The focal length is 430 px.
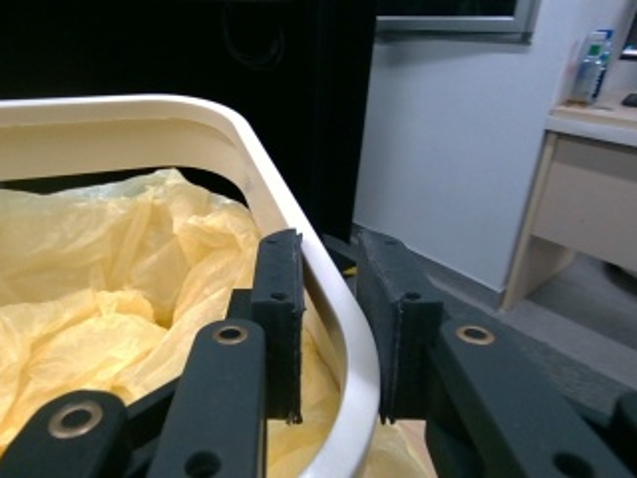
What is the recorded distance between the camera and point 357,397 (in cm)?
8.0

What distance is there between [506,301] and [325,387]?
1.654 metres

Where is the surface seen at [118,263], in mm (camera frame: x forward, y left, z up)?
(193, 92, -11)

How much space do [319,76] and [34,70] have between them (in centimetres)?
85.5

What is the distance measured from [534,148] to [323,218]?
77.3 cm

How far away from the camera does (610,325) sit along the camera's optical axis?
60.74 inches

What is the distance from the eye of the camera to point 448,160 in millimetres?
1592

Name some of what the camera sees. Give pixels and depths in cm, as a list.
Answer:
- bag (50, 259): 18.1 cm

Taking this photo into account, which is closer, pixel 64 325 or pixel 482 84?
pixel 64 325

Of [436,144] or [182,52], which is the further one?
[436,144]

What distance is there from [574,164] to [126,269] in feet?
4.643

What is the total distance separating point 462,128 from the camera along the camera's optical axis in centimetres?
151.6

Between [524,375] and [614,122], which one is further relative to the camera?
[614,122]

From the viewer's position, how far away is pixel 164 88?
1326 mm

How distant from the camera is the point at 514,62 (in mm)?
1329

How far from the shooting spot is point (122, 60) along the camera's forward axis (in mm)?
1196

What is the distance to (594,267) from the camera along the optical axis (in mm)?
1882

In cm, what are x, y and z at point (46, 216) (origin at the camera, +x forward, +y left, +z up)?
(18.3, 12.0, 1.0)
